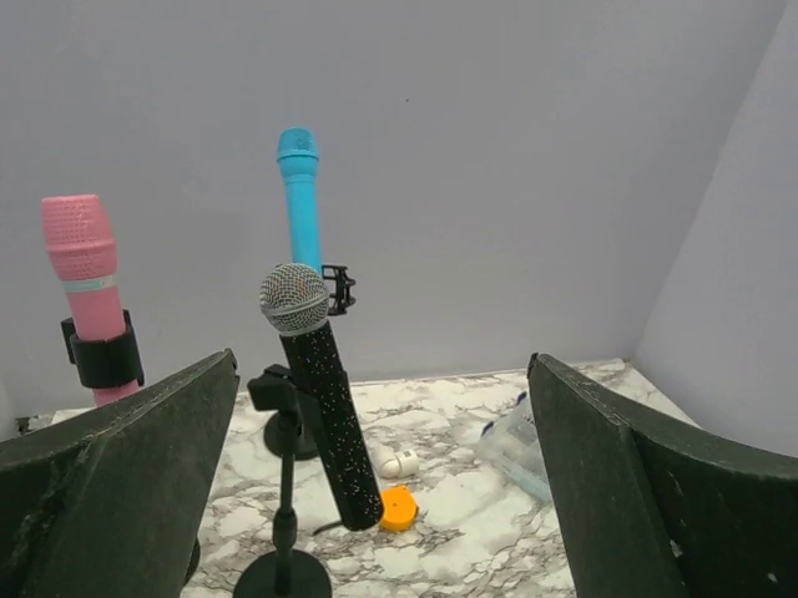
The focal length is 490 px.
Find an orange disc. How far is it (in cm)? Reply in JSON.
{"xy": [400, 505], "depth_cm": 65.6}
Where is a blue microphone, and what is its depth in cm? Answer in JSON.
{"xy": [297, 156], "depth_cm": 55.5}
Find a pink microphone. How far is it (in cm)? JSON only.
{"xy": [79, 237], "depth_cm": 35.2}
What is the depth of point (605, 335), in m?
1.064
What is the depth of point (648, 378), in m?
1.095
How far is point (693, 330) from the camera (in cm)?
97.9
